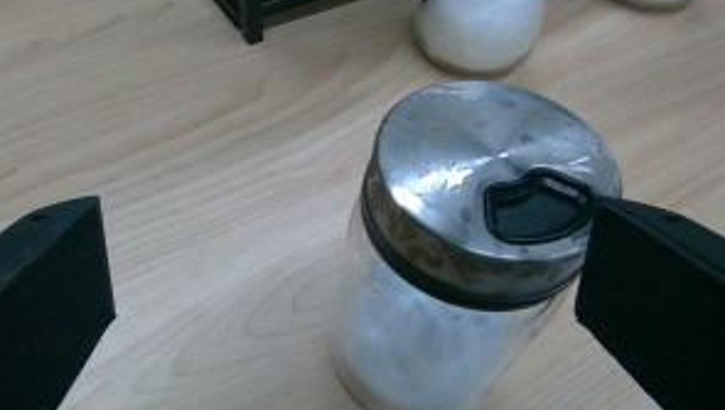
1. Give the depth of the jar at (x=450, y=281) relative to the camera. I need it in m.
Roughly 0.109 m from the viewpoint.
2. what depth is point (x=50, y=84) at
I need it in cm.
Close to 26.6 cm.
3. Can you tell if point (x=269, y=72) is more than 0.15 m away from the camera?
yes
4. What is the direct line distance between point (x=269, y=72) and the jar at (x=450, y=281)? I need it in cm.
About 21.1 cm.
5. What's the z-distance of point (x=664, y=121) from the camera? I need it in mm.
It's 303 mm away.
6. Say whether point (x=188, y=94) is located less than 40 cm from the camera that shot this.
yes
